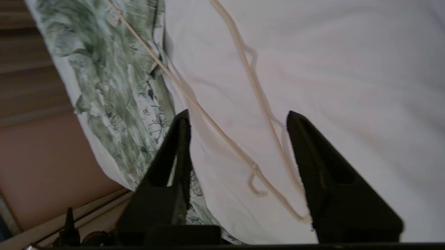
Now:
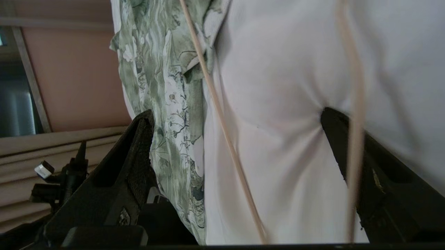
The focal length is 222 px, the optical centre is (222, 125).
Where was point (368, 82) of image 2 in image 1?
[228, 17]
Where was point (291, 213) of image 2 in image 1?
[234, 107]
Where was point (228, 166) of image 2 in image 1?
[197, 117]
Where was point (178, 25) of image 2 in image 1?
[136, 50]
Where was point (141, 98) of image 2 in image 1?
[118, 138]
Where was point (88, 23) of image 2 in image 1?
[40, 110]
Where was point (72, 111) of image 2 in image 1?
[43, 201]
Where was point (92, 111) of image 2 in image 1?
[65, 194]
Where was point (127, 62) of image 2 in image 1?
[96, 117]
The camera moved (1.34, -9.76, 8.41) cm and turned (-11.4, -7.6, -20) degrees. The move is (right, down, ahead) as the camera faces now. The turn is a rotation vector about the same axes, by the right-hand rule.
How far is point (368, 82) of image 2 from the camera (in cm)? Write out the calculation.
Same point in image 1: (228, 17)
Lens distortion: small
Corrected for the turn = (228, 17) rotated by (11.4, 7.6, 20) degrees = (311, -31)
Disparity in y = -31 - 82 = -113 px
Pixels from centre = -31 - 125 = -156 px
Depth = (focal length * move down - pixels from centre * move ahead) / disparity = (222 * (-9.76) - (-156) * 8.41) / (-113) = (-2166.72 - (-1311.96)) / (-113) = -854.76 / (-113) = 7.6 cm
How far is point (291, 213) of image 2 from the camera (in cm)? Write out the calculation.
Same point in image 1: (234, 107)
Lens distortion: small
Corrected for the turn = (234, 107) rotated by (11.4, 7.6, 20) degrees = (278, 72)
Disparity in y = 72 - 213 = -141 px
Pixels from centre = 72 - 125 = -53 px
Depth = (focal length * move down - pixels from centre * move ahead) / disparity = (222 * (-9.76) - (-53) * 8.41) / (-141) = (-2166.72 - (-445.73)) / (-141) = -1720.99 / (-141) = 12.2 cm
